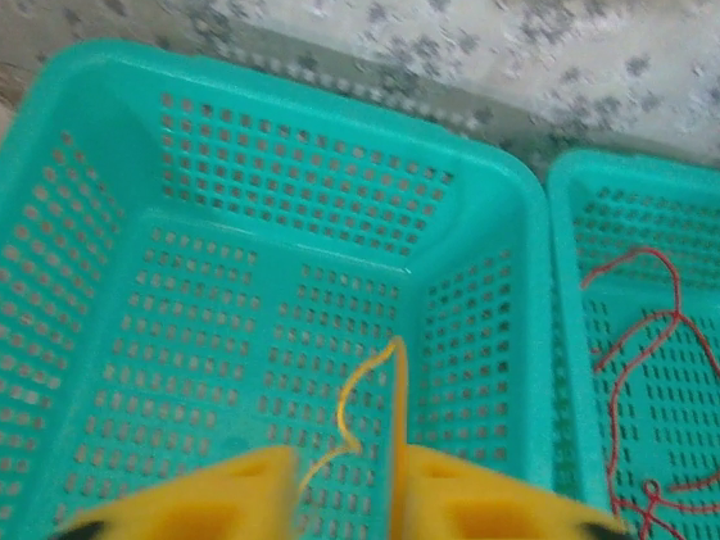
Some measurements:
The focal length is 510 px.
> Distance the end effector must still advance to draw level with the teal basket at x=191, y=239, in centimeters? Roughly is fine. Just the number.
24
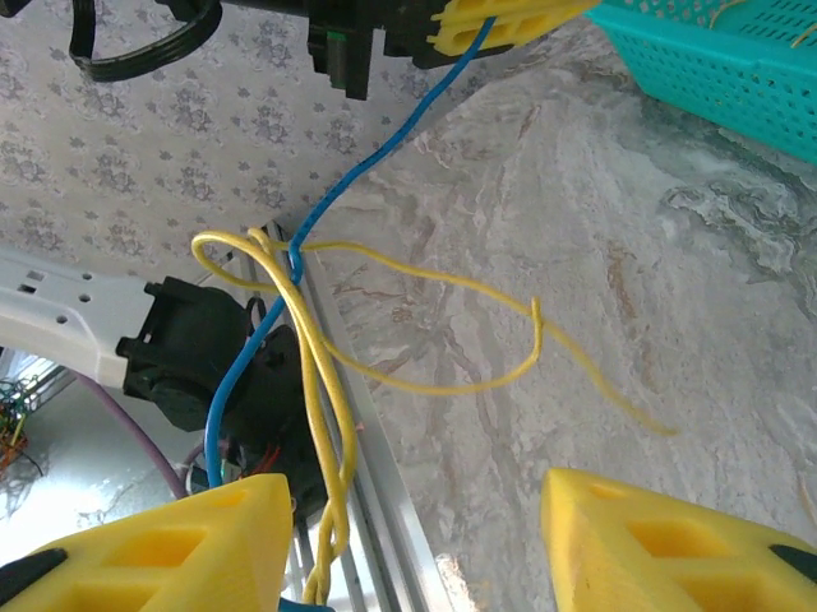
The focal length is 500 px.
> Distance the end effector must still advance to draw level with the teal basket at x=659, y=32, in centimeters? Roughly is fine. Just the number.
28
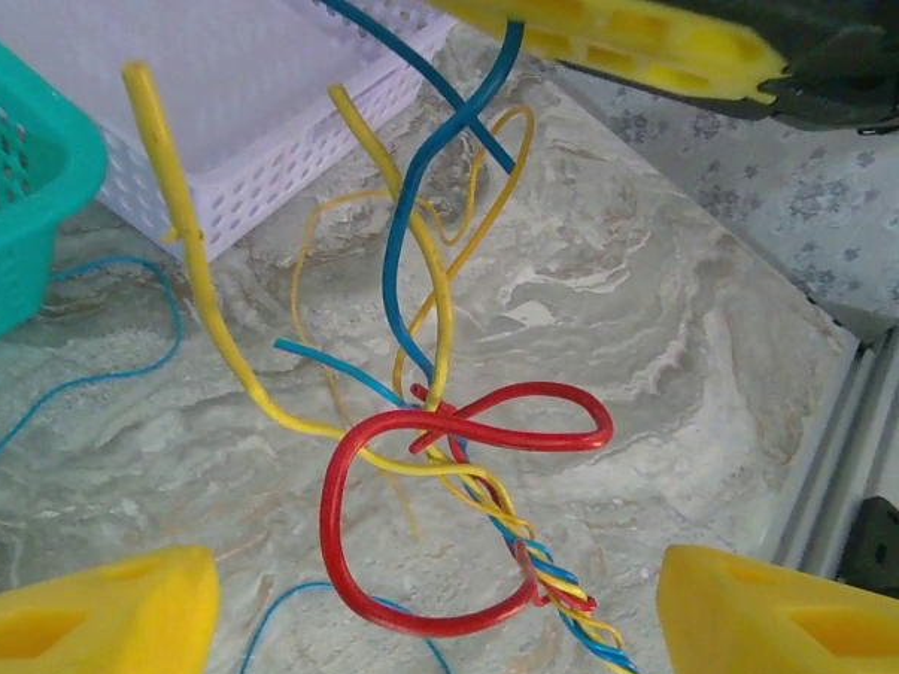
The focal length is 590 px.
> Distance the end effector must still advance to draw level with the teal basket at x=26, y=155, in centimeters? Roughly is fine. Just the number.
18
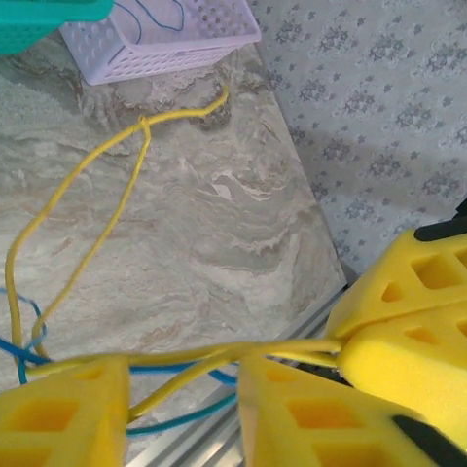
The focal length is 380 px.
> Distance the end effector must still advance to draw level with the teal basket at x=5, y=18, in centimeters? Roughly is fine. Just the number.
20
